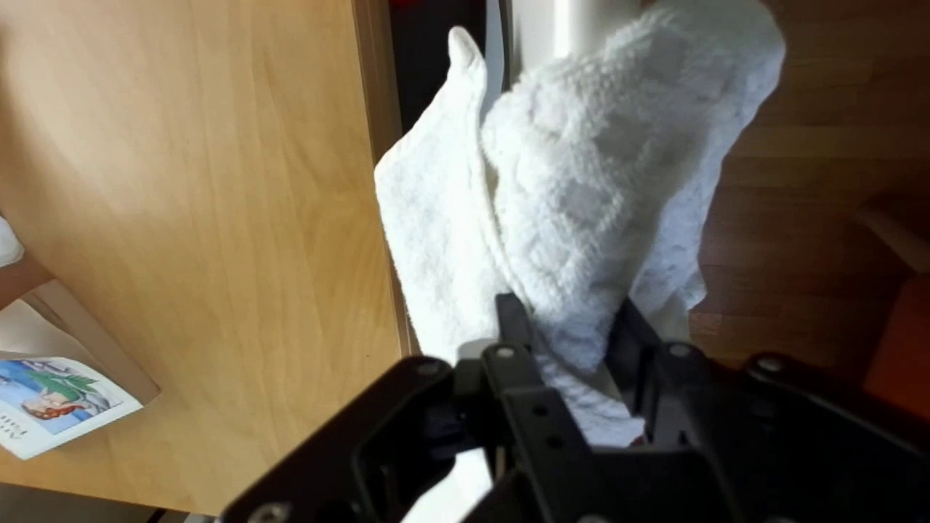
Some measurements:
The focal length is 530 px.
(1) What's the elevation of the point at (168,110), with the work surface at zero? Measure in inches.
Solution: It's 0.0 inches up.
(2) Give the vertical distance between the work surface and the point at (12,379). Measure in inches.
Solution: Its height is 1.4 inches.
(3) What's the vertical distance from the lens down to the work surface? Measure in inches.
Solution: It's 12.1 inches up.
